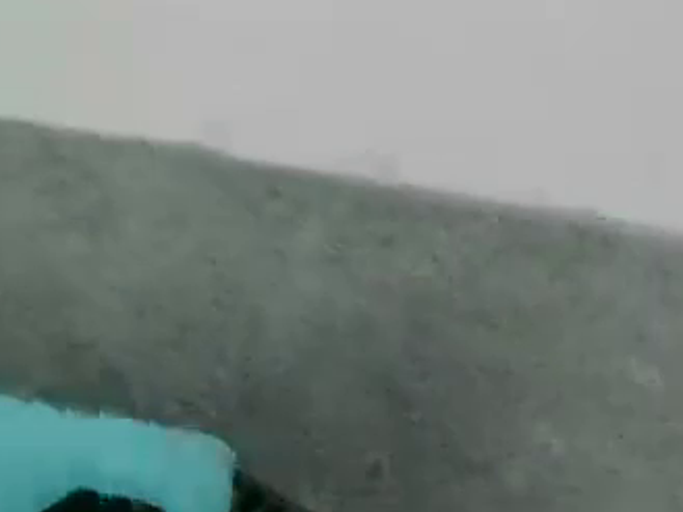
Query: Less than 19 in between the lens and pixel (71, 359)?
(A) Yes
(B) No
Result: A
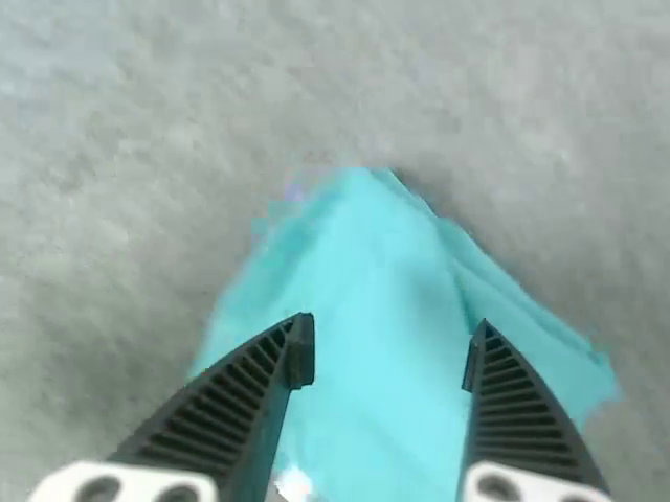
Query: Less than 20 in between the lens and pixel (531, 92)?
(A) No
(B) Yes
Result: B
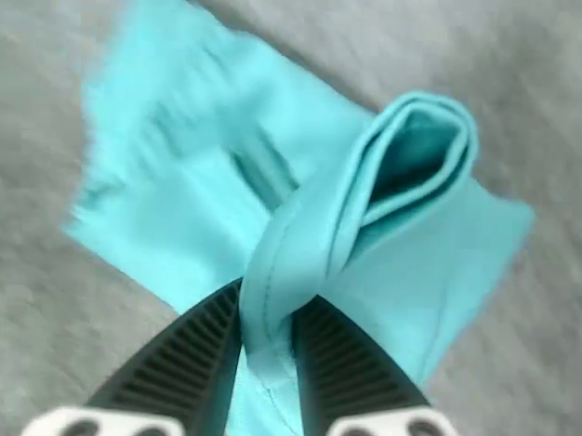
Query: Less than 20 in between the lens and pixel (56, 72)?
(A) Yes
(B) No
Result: A
